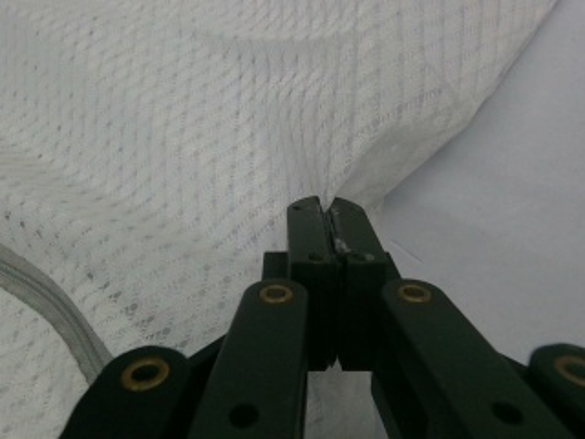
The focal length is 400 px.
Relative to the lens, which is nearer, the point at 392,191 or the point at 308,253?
the point at 308,253

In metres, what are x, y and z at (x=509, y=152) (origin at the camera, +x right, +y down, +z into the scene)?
(0.066, -0.020, 0.120)

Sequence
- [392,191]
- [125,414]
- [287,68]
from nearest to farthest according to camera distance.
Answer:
1. [125,414]
2. [392,191]
3. [287,68]

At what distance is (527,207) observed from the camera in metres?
0.114

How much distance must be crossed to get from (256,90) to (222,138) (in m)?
0.022

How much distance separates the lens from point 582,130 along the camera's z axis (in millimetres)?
117

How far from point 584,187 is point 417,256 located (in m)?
0.052

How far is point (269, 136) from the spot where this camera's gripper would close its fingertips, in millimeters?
49

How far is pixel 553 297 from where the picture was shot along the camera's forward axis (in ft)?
0.346

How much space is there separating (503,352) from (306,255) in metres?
0.065

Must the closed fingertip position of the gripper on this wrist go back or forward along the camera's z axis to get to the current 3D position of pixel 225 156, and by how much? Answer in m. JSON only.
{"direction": "forward", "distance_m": 0.031}

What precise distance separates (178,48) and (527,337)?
0.540 feet

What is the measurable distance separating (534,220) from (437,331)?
7.1 centimetres

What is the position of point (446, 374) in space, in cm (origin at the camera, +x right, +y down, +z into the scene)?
(2.1, 2.1, 5.4)

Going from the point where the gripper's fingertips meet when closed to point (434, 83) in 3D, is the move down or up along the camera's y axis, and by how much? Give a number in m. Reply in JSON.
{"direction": "up", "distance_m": 0.048}

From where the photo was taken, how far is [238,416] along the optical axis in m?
0.050

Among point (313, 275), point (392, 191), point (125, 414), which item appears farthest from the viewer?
point (392, 191)

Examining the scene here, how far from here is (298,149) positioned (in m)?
0.127

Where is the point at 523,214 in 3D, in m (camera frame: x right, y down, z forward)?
(0.067, -0.001, 0.113)

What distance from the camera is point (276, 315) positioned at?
2.62 inches

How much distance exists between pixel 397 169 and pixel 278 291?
0.193ft

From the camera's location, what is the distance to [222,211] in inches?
5.37

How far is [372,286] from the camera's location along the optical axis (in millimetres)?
77

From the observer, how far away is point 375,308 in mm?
75

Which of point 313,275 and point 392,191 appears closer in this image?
point 313,275

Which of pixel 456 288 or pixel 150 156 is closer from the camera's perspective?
pixel 456 288

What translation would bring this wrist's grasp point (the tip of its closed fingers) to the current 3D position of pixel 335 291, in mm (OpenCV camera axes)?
(-2, 6, -33)
